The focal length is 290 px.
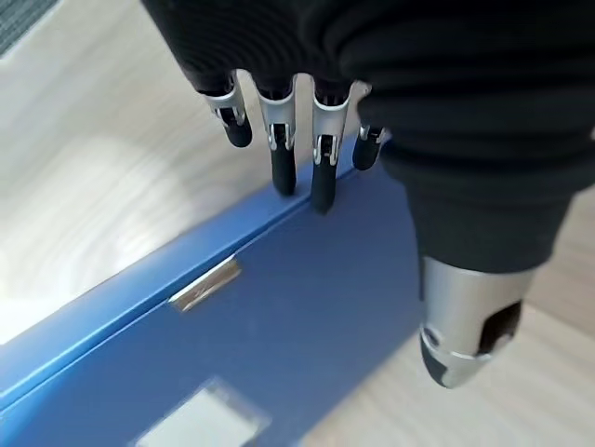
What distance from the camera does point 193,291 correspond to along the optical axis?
15.3cm

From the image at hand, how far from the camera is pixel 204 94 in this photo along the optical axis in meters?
0.11

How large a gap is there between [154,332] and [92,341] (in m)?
0.03

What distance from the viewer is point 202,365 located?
17.4 centimetres

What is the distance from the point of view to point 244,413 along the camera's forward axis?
0.20 metres

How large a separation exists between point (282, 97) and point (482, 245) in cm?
10.0

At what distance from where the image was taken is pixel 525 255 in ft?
0.21

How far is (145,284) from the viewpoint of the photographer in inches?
6.03

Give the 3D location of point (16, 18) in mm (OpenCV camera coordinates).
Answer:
(-111, -86, 109)

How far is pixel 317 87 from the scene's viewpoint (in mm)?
117

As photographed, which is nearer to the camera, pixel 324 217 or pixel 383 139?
pixel 383 139

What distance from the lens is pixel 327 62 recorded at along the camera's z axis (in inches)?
2.70

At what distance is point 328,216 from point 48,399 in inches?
6.47

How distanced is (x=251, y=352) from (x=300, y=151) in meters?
0.14

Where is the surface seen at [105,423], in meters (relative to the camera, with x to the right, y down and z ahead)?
(-0.104, 0.097, 0.153)

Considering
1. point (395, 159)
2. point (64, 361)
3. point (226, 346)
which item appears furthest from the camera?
point (226, 346)

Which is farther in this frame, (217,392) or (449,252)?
(217,392)
